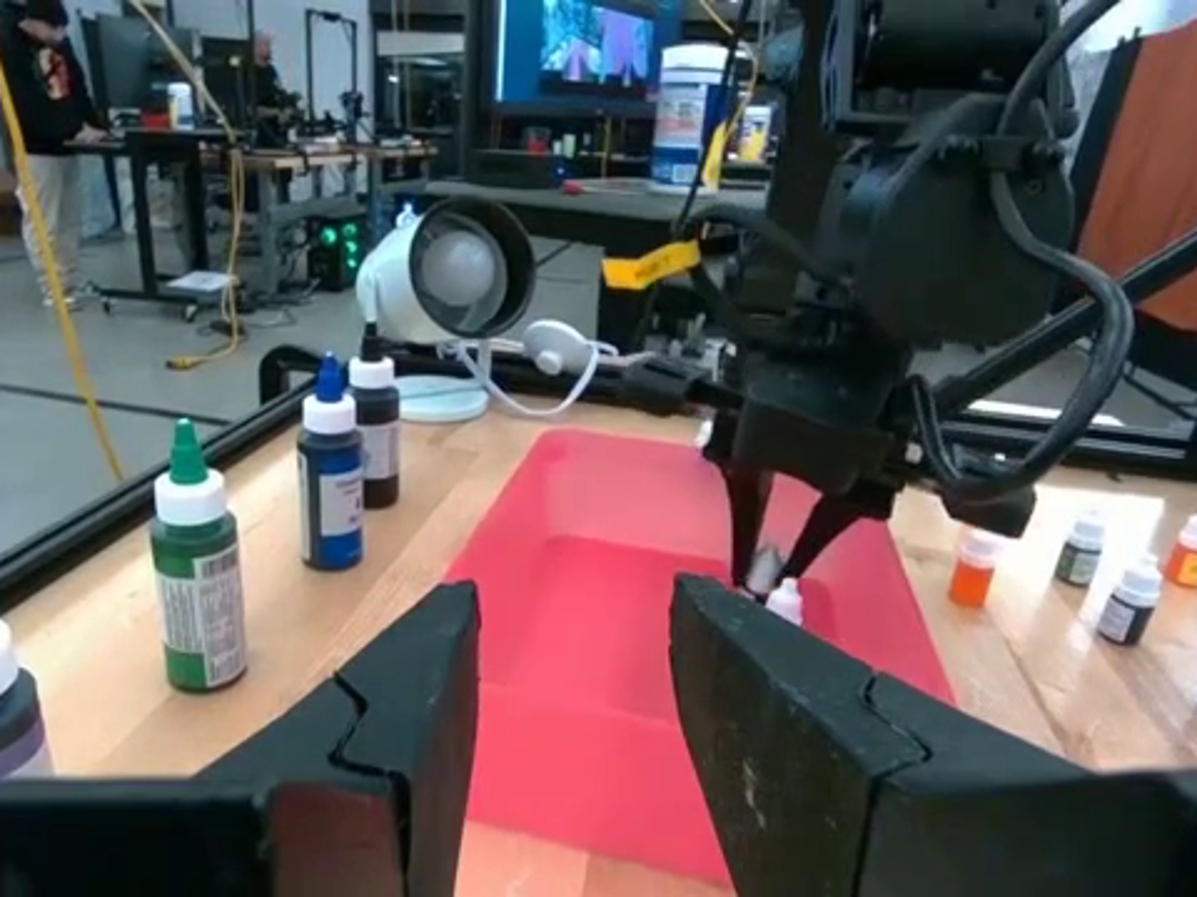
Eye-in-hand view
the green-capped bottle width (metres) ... 0.032
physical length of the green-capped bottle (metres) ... 0.118
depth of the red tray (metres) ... 0.476
